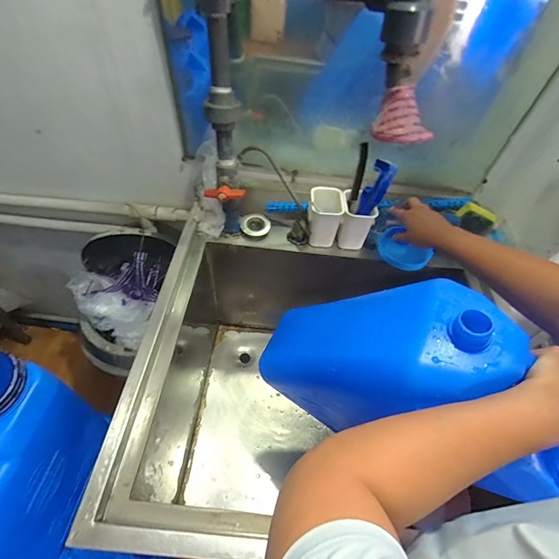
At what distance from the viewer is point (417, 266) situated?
0.78m

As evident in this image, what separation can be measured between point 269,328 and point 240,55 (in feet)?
2.50

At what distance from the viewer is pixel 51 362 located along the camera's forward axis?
1613 millimetres

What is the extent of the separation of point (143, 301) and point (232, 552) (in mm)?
663

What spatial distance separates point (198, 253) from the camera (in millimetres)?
777

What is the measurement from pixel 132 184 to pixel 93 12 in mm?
393

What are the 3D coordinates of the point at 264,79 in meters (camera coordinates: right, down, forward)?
(-0.063, -0.857, 1.431)

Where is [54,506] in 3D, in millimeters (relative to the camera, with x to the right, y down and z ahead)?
(-481, 485, 714)

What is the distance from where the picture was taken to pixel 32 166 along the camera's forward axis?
92.4cm

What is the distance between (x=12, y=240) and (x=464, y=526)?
4.915 ft

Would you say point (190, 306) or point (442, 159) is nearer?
point (442, 159)

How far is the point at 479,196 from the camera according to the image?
0.84 m

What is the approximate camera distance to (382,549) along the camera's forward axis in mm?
174

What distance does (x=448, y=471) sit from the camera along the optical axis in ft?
0.85

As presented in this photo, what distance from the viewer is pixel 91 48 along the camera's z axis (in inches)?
26.57

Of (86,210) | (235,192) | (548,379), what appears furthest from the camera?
(86,210)

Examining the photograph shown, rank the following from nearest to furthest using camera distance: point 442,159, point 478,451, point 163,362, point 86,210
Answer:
point 478,451 → point 163,362 → point 442,159 → point 86,210

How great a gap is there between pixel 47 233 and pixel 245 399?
88.4cm

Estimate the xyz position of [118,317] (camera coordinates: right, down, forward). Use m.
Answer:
(-0.427, 0.101, 0.883)

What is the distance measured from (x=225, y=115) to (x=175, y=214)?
1.370 feet

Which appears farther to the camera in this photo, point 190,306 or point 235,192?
point 190,306

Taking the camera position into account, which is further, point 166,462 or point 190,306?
point 190,306

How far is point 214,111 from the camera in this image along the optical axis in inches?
24.45
